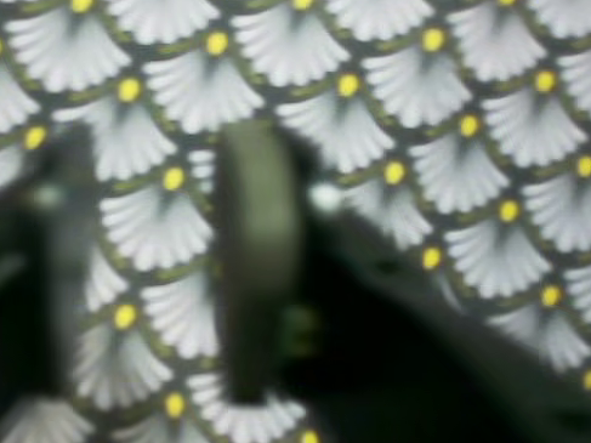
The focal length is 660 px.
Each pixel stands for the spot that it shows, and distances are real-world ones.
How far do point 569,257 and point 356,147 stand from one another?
6.8 cm

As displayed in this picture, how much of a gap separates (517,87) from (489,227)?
4.1cm

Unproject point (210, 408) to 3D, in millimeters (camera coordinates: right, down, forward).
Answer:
(-23, 50, 176)

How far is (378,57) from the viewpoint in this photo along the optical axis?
0.624 ft

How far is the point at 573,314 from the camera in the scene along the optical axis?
0.666 feet

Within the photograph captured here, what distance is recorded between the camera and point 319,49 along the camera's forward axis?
18.6cm

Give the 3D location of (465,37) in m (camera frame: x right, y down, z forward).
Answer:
(0.046, -0.052, 0.197)

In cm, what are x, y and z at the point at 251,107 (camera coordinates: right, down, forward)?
(-1.3, -3.1, 18.0)

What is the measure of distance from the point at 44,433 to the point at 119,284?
4.3 centimetres

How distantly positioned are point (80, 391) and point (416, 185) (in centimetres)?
10.7

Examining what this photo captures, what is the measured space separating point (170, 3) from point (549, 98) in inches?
4.35

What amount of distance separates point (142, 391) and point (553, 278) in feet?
0.388

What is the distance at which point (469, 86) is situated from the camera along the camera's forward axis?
0.647ft

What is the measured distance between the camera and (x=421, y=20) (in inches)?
7.63

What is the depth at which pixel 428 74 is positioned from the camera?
0.637 feet

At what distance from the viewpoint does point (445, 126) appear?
195mm

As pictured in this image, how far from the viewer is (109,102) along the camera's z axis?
0.170 meters

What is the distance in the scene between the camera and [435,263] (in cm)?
19.2
